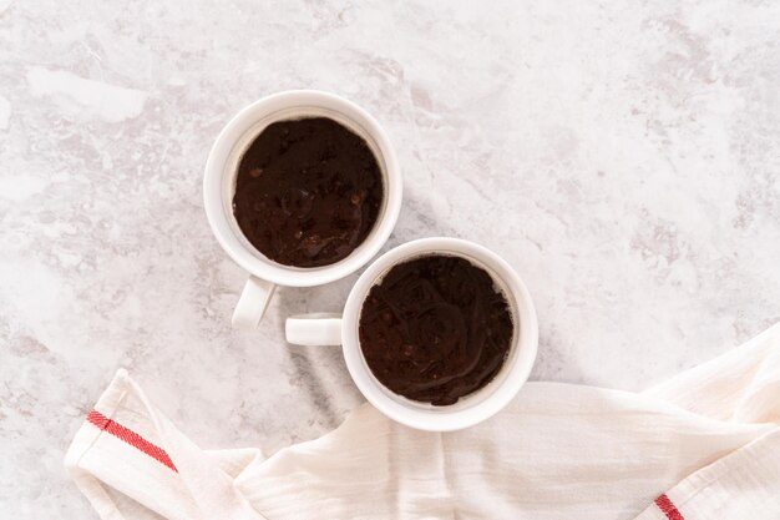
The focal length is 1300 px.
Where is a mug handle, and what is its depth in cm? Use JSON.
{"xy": [314, 329], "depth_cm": 64.7}
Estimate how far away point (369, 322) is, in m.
0.662
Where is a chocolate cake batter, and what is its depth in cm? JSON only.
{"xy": [435, 329], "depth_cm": 66.0}
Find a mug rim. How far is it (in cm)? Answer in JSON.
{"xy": [218, 177], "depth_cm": 64.8}
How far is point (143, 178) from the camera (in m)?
0.706
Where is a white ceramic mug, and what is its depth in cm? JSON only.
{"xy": [413, 408], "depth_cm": 66.6}
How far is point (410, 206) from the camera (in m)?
0.701
